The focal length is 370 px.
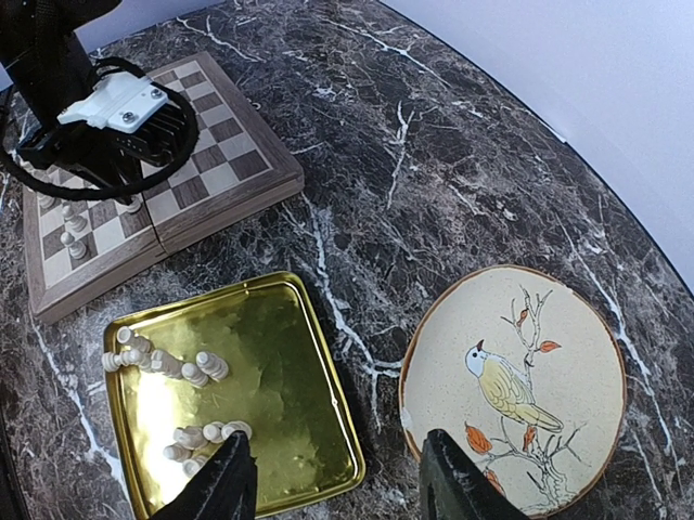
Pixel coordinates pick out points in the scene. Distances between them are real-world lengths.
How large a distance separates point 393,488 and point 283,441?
0.09 m

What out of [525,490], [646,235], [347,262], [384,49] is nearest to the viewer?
[525,490]

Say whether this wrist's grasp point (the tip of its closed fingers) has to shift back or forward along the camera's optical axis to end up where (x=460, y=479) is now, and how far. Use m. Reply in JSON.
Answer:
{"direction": "back", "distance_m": 0.027}

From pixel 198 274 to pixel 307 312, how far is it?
0.10 meters

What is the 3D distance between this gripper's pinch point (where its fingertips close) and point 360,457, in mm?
164

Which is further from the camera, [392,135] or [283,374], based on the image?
[392,135]

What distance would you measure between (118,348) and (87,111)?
0.19m

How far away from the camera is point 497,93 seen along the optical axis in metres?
0.45

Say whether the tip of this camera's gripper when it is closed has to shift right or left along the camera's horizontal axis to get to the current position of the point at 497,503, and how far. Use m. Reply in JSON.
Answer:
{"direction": "right", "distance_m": 0.031}

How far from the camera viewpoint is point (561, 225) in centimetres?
34.4

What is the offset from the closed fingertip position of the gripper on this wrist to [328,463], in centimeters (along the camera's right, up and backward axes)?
(-0.7, -9.0, -14.2)

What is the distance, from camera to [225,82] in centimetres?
40.1

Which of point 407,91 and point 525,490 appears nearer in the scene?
point 525,490

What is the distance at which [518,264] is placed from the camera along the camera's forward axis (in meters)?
0.32

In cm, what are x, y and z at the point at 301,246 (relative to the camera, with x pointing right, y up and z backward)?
(-3.0, 1.3, -32.2)

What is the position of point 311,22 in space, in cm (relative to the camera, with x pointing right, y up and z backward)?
(-4.2, 39.7, -53.0)

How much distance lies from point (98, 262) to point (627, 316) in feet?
1.66

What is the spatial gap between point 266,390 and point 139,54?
1.865 feet

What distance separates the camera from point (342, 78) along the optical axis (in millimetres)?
446

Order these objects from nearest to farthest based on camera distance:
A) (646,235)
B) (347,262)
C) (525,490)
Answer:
1. (525,490)
2. (347,262)
3. (646,235)

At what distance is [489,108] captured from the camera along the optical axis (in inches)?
16.93

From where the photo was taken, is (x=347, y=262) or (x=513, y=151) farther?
(x=513, y=151)

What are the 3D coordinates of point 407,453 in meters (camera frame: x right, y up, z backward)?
(0.051, -0.139, -0.241)

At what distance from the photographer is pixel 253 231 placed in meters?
0.33

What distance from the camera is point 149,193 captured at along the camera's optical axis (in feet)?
1.03

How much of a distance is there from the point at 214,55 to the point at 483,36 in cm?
40.7

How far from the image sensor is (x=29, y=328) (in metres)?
0.27
